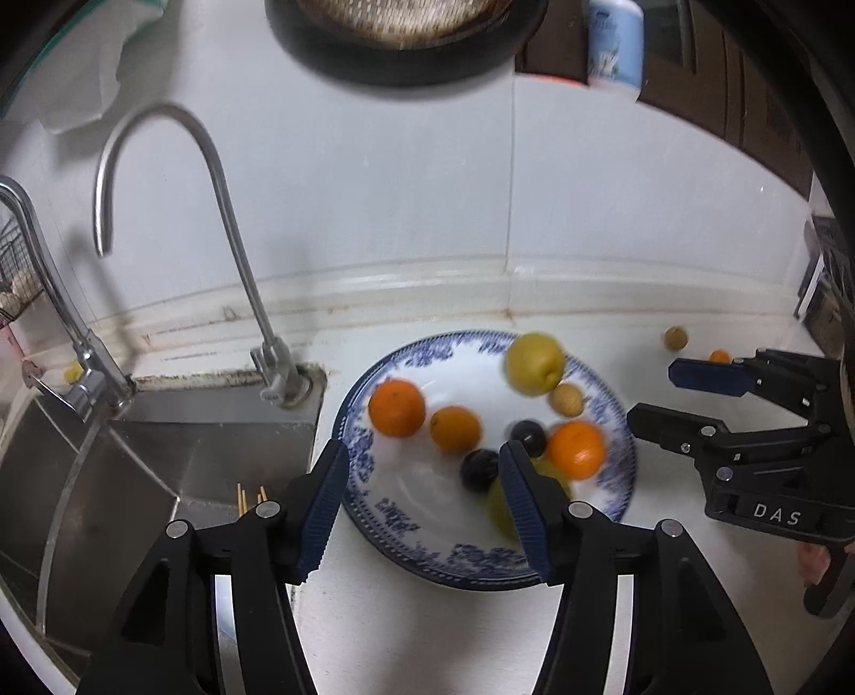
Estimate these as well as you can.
What's the grasp width for the smooth orange at column 396, row 404?
=> Around 3.8cm
